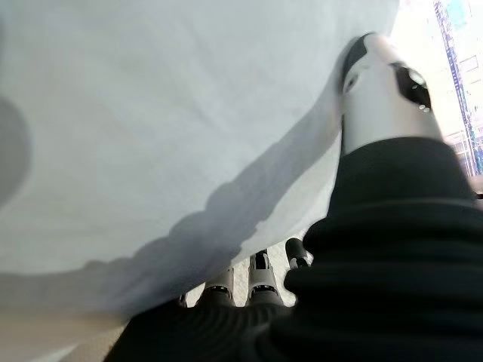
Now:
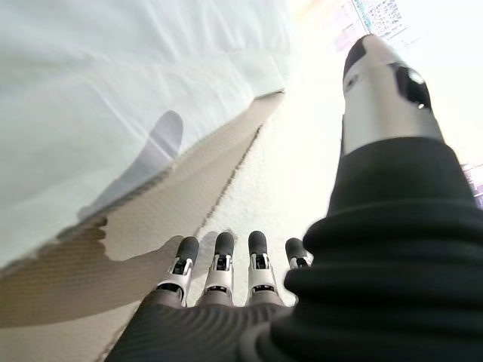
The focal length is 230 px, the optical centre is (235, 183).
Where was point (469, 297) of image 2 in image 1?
on the gripper
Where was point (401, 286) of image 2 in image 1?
on the gripper
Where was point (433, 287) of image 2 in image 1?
on the gripper
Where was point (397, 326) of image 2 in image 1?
on the gripper
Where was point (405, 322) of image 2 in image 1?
on the gripper
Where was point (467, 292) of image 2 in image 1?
on the gripper
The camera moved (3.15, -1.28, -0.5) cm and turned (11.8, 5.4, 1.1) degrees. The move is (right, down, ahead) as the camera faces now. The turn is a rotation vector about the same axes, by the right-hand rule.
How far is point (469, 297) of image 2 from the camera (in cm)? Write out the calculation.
Match in image 1: it moves with the camera, so can't triangulate
Estimated depth ~ 4.1 cm
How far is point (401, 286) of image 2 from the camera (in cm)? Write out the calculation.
Match in image 1: it moves with the camera, so can't triangulate
Estimated depth ~ 4.3 cm
